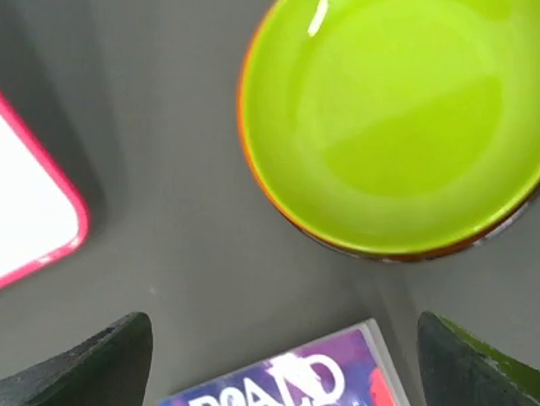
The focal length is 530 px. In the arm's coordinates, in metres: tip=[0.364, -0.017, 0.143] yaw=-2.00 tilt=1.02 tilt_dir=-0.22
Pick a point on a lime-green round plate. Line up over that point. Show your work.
Lime-green round plate: at (409, 82)
Spot straight below the gripper: (364, 317)
Error right in the picture ≈ 0.026 m
Error up in the picture ≈ 0.113 m
Picture right, in the arm's axes = (cos(yaw), sin(yaw)) = (cos(-2.00), sin(-2.00)) = (-0.416, -0.909)
Picture up, in the arm's axes = (-sin(yaw), cos(yaw)) = (0.909, -0.416)
Move = error right * picture right + error up * picture up = 0.026 * (-0.416, -0.909) + 0.113 * (0.909, -0.416) = (0.092, -0.071) m
Goal = tip + move = (0.364, -0.017) + (0.092, -0.071) = (0.456, -0.088) m
Distance to move = sqrt(0.092^2 + (-0.071)^2) = 0.116 m
Lined up already (within 0.02 m)? 0.116 >= 0.02, so no
